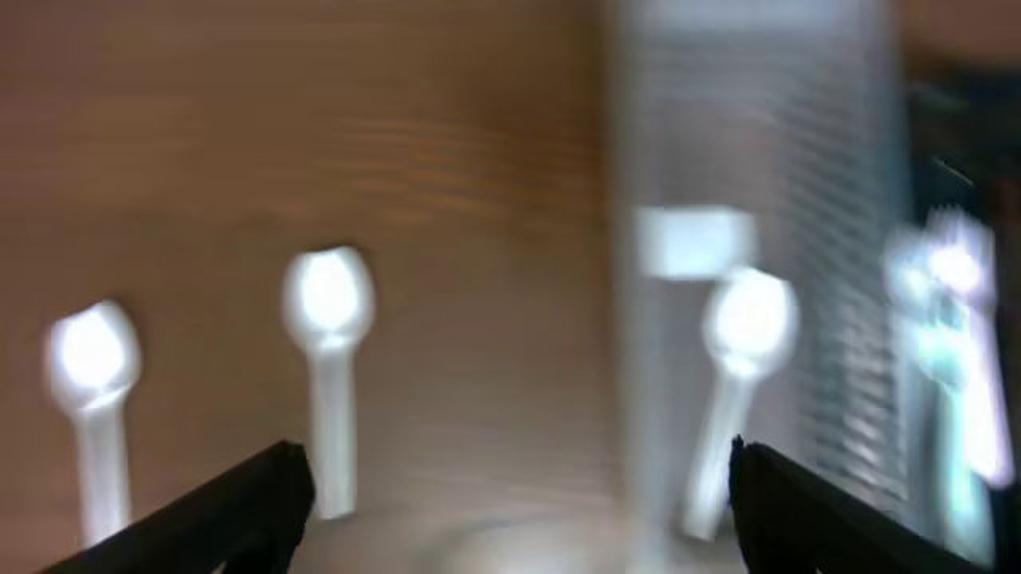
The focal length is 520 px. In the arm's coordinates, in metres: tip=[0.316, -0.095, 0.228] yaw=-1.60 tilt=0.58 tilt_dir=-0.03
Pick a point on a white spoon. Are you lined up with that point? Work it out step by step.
White spoon: at (327, 287)
Going straight down, the gripper lands at: (512, 386)
Offset right in the picture ~ -0.122 m
Offset up in the picture ~ 0.062 m
Picture right, in the arm's axes = (cos(yaw), sin(yaw)) = (cos(-1.60), sin(-1.60)) = (-0.029, -1.000)
Picture up, in the arm's axes = (-sin(yaw), cos(yaw)) = (1.000, -0.029)
Move = offset right * picture right + offset up * picture up = -0.122 * (-0.029, -1.000) + 0.062 * (1.000, -0.029) = (0.066, 0.120) m
New position = tip + move = (0.316, -0.095) + (0.066, 0.120) = (0.382, 0.025) m
Distance to move = sqrt(0.066**2 + 0.120**2) = 0.137 m
Lined up (within 0.02 m)? 0.137 >= 0.02, so no
